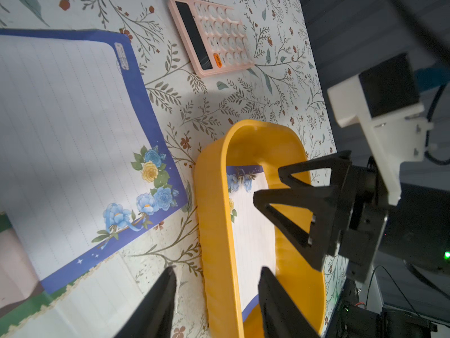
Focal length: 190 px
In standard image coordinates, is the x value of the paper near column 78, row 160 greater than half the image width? No
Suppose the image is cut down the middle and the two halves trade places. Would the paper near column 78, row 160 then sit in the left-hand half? No
